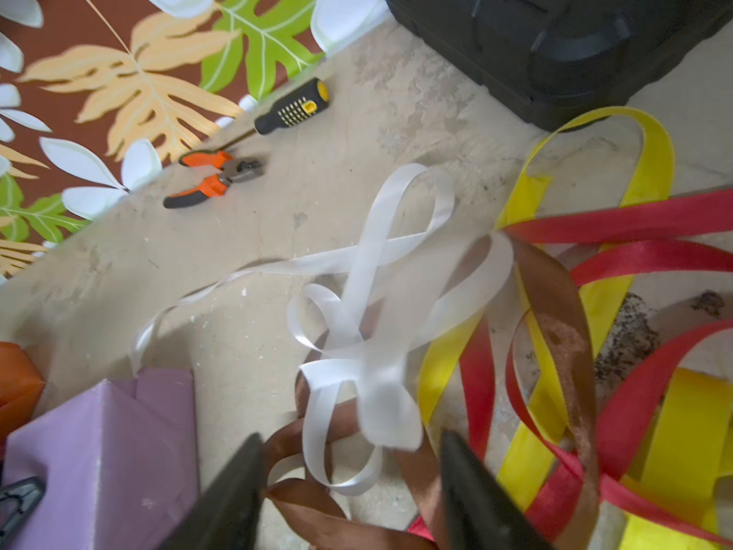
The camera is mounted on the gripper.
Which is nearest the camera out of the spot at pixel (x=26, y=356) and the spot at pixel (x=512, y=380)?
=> spot at pixel (x=512, y=380)
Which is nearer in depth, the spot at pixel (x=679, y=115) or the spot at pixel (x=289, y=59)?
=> spot at pixel (x=679, y=115)
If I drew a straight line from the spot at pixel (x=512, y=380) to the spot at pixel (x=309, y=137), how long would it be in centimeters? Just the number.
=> 27.8
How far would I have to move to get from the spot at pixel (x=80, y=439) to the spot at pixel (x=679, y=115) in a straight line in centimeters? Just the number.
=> 44.2
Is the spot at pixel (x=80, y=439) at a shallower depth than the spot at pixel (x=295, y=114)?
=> Yes.
